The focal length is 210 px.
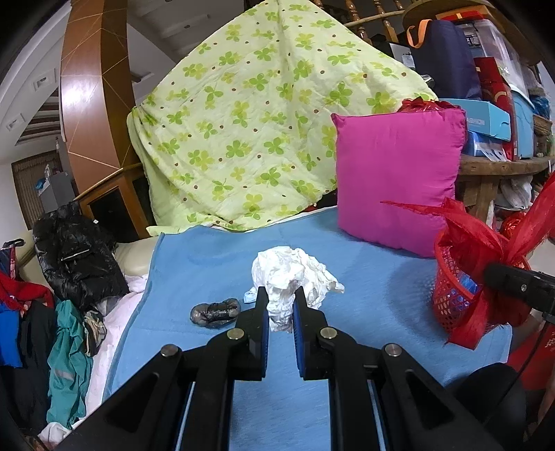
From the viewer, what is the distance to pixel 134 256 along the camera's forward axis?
78.4 cm

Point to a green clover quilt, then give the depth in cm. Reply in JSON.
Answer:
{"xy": [257, 132], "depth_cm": 98.7}

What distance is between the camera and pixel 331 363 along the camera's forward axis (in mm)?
67

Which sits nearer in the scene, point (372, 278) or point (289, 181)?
point (372, 278)

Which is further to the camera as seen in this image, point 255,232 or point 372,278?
point 255,232

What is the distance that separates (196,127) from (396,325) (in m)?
1.15

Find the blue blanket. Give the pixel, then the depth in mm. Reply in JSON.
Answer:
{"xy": [375, 278], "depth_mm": 456}

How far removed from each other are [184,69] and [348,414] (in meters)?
1.36

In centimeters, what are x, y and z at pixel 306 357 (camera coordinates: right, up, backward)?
(1.1, -4.5, -7.0)

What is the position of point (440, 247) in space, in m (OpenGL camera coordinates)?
(0.291, -0.017, -0.299)

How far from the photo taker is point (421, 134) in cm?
34.6

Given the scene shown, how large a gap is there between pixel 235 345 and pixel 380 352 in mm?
57

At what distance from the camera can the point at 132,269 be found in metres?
0.74

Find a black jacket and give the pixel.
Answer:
(76, 257)

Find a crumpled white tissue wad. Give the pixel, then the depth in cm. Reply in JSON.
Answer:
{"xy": [291, 278], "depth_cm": 12.4}

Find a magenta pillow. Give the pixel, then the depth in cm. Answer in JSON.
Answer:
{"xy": [395, 173], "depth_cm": 42.0}

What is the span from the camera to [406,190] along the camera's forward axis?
1.342 feet

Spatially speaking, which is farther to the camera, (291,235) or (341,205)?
(291,235)

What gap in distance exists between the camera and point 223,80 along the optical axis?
86.6 centimetres

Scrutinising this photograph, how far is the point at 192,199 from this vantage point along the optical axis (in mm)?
1002

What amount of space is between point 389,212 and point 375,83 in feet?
1.58

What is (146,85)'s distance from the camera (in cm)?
259.9
